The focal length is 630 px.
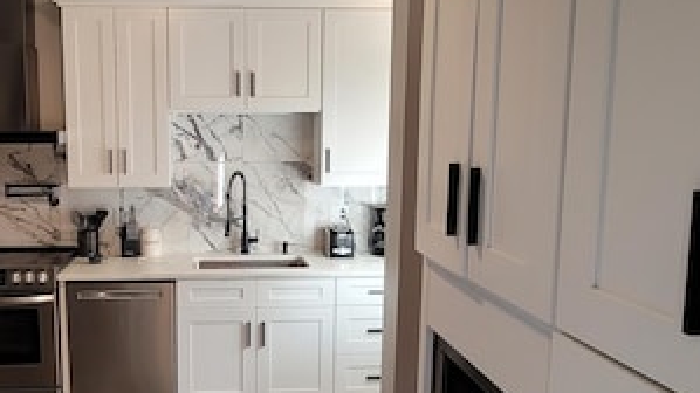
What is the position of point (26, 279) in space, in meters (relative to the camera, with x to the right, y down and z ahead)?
(-1.81, 0.46, 3.21)

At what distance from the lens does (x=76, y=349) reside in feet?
10.9

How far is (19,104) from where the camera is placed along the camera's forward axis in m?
3.49

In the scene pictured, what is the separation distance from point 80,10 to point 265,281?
1.90 metres

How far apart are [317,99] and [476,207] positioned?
2.61 m

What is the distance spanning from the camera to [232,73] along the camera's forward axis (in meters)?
3.69

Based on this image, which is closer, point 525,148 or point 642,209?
point 642,209

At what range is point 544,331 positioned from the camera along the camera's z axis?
3.67ft

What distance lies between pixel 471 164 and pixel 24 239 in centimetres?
339

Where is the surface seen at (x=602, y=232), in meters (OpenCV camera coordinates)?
(0.33, 0.05, 0.94)

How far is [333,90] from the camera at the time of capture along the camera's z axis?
383cm

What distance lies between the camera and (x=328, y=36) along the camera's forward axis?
380cm

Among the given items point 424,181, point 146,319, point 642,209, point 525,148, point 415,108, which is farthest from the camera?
point 146,319

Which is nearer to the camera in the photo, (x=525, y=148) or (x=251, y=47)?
(x=525, y=148)

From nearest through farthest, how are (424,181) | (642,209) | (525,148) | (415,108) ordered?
(642,209) < (525,148) < (424,181) < (415,108)

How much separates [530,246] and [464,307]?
36cm

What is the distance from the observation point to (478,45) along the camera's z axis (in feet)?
4.34

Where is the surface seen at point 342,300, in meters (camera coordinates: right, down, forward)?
(-0.07, 0.61, 3.72)

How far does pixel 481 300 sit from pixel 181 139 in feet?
9.91

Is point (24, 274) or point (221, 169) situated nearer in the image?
point (24, 274)

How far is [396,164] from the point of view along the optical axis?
2980mm

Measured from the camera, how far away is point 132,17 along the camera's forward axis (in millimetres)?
3511

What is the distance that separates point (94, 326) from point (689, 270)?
3241mm
